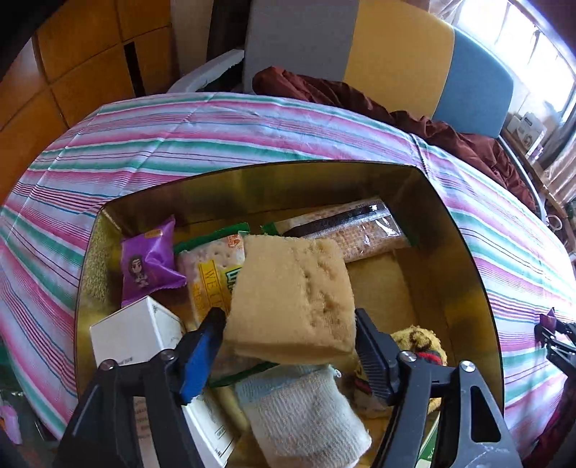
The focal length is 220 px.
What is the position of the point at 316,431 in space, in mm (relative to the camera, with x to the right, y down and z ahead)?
(15, 86, 80)

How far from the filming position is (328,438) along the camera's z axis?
0.077 m

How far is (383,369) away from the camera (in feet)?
0.225

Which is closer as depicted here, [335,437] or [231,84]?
[335,437]

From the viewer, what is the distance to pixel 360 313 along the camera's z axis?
10.3 centimetres

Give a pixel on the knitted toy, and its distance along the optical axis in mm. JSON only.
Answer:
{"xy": [421, 342], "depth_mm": 92}

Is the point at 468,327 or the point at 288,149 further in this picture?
the point at 288,149

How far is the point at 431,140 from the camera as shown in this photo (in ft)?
0.966

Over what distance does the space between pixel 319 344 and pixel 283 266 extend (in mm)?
42

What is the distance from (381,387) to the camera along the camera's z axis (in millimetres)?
66

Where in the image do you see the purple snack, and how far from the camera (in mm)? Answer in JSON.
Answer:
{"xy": [149, 263], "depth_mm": 128}

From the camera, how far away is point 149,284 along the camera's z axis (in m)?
0.130

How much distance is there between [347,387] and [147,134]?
38.4cm

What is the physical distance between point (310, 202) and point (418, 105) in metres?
0.802

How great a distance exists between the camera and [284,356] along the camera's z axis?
94 mm

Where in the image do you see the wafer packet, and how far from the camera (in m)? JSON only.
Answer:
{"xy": [364, 230], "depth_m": 0.159}

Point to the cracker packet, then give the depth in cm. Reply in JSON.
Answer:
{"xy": [209, 274], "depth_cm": 14.2}

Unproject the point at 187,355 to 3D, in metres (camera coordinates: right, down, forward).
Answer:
(-0.039, 0.041, 0.074)

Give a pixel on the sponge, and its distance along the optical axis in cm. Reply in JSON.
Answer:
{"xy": [292, 299], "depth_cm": 9.9}

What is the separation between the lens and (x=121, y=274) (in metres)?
0.146

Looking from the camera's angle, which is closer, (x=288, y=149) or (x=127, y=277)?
(x=127, y=277)

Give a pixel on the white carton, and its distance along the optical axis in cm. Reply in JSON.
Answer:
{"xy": [133, 335], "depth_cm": 8.8}

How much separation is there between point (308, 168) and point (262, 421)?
162 mm
